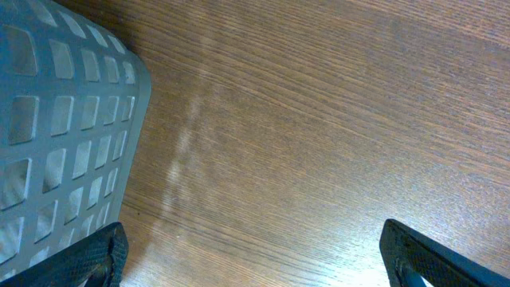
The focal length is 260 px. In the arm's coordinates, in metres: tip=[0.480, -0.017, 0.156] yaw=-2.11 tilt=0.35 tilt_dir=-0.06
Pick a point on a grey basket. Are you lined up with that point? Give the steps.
Grey basket: at (75, 80)
Going straight down, the gripper lands at: (282, 155)
Error right in the image ≈ -0.117 m
Error up in the image ≈ 0.061 m
Image right, in the arm's axes = (cos(yaw), sin(yaw)) = (cos(-2.11), sin(-2.11)) = (-0.513, -0.858)
Image up, in the arm's axes = (-sin(yaw), cos(yaw)) = (0.858, -0.513)
Move = error right × image right + error up × image up = -0.117 × (-0.513, -0.858) + 0.061 × (0.858, -0.513) = (0.112, 0.069) m
Goal = tip + move = (0.480, -0.017) + (0.112, 0.069) = (0.592, 0.052) m
Distance to move = √(0.112² + 0.069²) = 0.132 m
Lined up (within 0.02 m)? 0.132 ≥ 0.02, so no
